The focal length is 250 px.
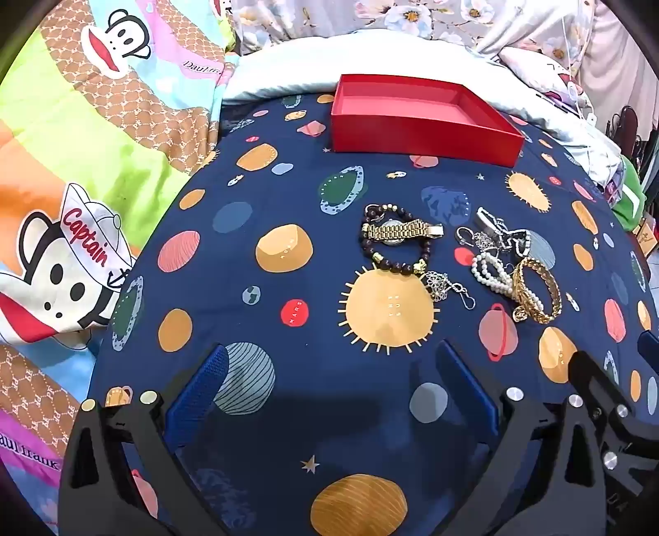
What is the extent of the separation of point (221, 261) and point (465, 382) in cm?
18.9

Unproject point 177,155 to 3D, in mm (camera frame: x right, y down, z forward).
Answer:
(-250, -185, 331)

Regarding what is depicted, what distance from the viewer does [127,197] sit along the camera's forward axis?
0.813 feet

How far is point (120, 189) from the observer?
0.236 meters

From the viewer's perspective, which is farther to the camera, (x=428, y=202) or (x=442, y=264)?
(x=428, y=202)

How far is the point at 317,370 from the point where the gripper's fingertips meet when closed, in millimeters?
31

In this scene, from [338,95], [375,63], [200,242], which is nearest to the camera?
[200,242]

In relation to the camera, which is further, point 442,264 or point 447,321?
point 442,264

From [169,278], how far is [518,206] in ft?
1.153

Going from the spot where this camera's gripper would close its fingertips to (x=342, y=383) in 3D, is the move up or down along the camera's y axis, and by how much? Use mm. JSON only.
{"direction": "down", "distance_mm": 33}

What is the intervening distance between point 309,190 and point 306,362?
161 mm

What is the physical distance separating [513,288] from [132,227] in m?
0.414

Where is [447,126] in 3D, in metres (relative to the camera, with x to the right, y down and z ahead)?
(0.128, -0.154, 0.225)

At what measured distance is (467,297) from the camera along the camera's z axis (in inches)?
6.41

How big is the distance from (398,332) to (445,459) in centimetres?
8.8

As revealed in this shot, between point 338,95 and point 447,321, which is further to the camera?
point 338,95

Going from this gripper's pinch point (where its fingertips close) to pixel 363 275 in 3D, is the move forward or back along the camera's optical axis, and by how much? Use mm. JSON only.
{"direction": "forward", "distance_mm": 49}

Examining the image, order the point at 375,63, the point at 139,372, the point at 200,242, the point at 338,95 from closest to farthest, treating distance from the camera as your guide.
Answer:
the point at 139,372, the point at 200,242, the point at 338,95, the point at 375,63

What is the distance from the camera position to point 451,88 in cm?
35.4

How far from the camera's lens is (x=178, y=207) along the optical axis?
24.7cm

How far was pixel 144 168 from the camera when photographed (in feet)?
0.892

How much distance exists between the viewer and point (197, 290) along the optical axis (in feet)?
0.594

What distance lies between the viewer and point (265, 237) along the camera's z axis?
20.6 centimetres

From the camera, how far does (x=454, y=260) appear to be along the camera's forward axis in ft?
0.595

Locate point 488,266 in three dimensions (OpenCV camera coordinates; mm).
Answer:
(127, -1, 174)

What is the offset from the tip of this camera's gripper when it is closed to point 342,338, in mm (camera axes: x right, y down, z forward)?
(8, 9, 24)

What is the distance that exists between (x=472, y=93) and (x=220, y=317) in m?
0.496
